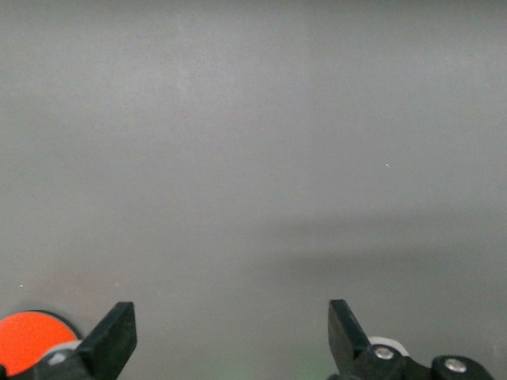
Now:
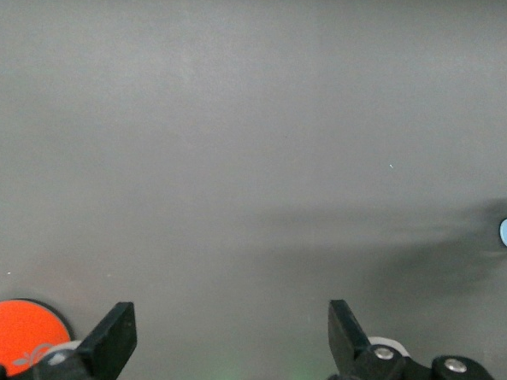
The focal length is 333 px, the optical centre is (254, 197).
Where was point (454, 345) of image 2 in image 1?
[463, 343]
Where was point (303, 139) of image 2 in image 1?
[299, 143]
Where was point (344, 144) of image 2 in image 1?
[340, 147]
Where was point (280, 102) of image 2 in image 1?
[275, 108]
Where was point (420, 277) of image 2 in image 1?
[423, 275]
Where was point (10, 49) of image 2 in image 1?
[18, 72]
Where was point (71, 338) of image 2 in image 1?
hidden
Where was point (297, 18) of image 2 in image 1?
[287, 27]
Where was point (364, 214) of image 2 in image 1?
[364, 215]
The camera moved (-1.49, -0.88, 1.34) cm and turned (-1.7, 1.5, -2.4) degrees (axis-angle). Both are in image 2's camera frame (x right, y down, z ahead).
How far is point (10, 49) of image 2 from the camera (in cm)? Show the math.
Same point in image 1: (18, 72)
Lens distortion: small
Without the rotation = (18, 72) rotated by (1.7, -1.5, 2.4) degrees = (7, 48)
Disparity in x = 7 − 10 = -3 px, too small to triangulate
Depth by eye ≈ 53.1 cm
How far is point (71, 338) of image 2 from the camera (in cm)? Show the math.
Same point in image 1: hidden, so can't triangulate
Depth by eye ≈ 64.3 cm
